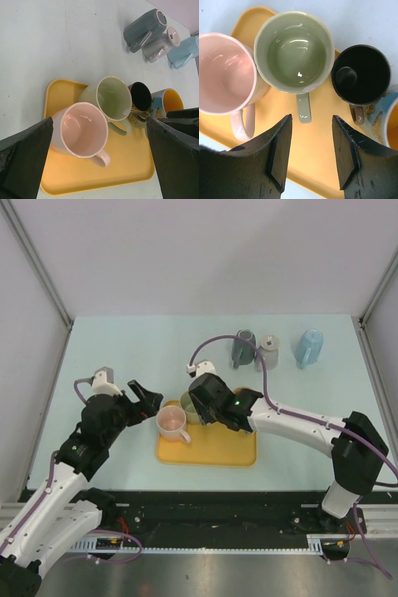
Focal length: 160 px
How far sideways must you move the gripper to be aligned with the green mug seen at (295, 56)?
0.027 meters to the left
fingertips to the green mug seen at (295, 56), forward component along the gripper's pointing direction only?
0.132 meters
